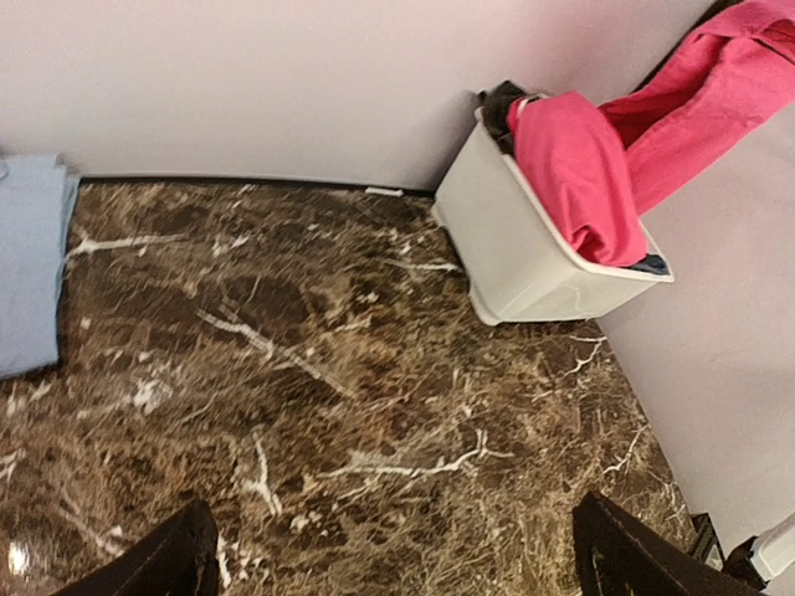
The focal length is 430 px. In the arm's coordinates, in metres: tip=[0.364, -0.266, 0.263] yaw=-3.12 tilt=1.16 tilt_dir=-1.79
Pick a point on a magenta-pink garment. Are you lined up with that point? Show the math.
Magenta-pink garment: pixel (569, 149)
Spot straight below the gripper: (233, 559)
Offset right in the image ≈ 0.230 m
Offset up in the image ≈ 0.375 m
Image right, in the arm's axes = (cos(yaw), sin(yaw)) = (cos(-3.12), sin(-3.12)) = (-1.000, -0.022)
Image up, in the arm's axes = (-sin(yaw), cos(yaw)) = (0.022, -1.000)
Move = offset right * image right + offset up * image up = 0.230 * (-1.000, -0.022) + 0.375 * (0.022, -1.000) = (-0.222, -0.380) m
New position = tip + move = (0.364, -0.266) + (-0.222, -0.380) = (0.142, -0.646) m
Length of the move = sqrt((-0.222)^2 + (-0.380)^2) = 0.440 m
Lined up (within 0.02 m)? 0.440 >= 0.02, so no
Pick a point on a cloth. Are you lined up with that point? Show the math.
Cloth: pixel (37, 189)
Spot straight below the gripper: (233, 559)
Offset right in the image ≈ -0.257 m
Offset up in the image ≈ 0.245 m
Image right, in the arm's axes = (cos(yaw), sin(yaw)) = (cos(-3.12), sin(-3.12)) = (-1.000, -0.022)
Image up, in the arm's axes = (-sin(yaw), cos(yaw)) = (0.022, -1.000)
Move = offset right * image right + offset up * image up = -0.257 * (-1.000, -0.022) + 0.245 * (0.022, -1.000) = (0.262, -0.239) m
New position = tip + move = (0.364, -0.266) + (0.262, -0.239) = (0.626, -0.505) m
Length of the move = sqrt(0.262^2 + (-0.239)^2) = 0.355 m
Lined up (within 0.02 m)? 0.355 >= 0.02, so no
